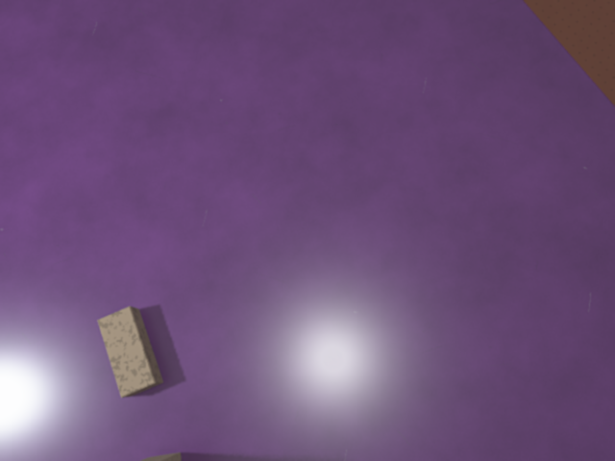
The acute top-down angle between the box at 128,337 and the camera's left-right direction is 67°.
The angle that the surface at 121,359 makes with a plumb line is 90°.
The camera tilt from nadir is 15°.
